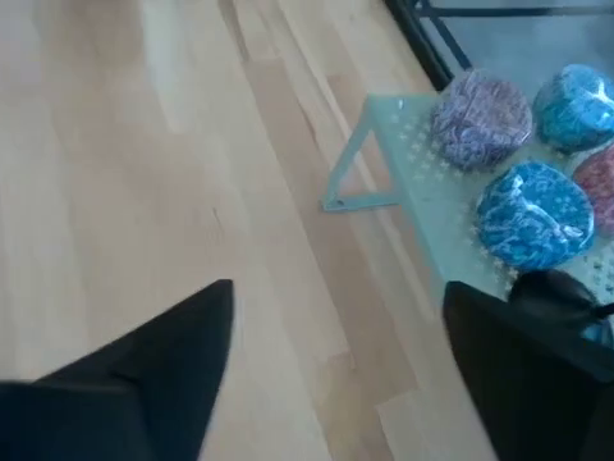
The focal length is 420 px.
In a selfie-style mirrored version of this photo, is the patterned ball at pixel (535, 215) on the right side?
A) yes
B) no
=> B)
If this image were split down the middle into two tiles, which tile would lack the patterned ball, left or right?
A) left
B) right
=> A)
